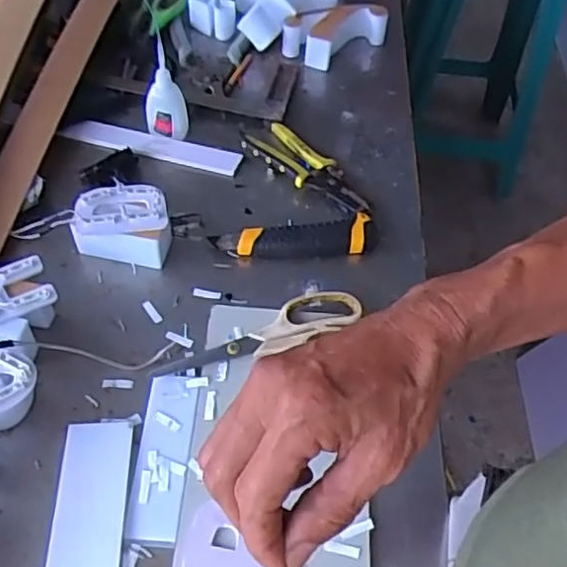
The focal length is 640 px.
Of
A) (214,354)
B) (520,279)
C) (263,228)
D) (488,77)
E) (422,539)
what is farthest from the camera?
(488,77)

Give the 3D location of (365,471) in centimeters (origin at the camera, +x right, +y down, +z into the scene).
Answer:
(3.5, 8.1, 27.6)

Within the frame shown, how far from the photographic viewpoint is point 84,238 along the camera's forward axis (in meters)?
0.58

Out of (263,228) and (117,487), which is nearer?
(117,487)

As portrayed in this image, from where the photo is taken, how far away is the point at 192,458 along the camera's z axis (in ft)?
1.63

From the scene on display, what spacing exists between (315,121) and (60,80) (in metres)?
0.29

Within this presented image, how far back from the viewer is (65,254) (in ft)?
2.02

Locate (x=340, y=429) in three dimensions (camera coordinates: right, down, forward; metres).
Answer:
(0.023, 0.059, 0.261)

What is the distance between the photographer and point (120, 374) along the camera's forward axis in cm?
54.2

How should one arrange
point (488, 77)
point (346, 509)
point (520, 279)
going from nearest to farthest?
point (346, 509), point (520, 279), point (488, 77)

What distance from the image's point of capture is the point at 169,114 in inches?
27.20

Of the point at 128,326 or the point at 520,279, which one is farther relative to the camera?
the point at 128,326

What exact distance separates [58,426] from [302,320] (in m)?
0.22

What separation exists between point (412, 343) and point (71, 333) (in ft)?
1.20

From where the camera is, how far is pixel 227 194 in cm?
68.3

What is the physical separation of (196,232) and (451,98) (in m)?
1.51

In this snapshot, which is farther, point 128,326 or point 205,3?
point 205,3

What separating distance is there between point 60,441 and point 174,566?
13.7 cm

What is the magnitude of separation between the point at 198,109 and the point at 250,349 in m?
0.32

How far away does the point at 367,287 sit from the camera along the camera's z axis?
61.6 cm

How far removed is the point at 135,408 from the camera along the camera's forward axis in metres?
0.52

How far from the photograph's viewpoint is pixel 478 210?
167.5 cm

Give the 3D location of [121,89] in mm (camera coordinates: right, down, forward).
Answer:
(-189, -226, 751)
